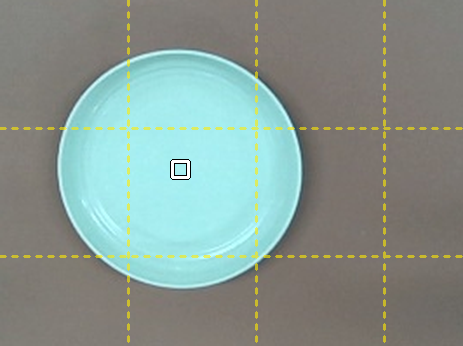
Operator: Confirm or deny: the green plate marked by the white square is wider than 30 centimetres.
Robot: no
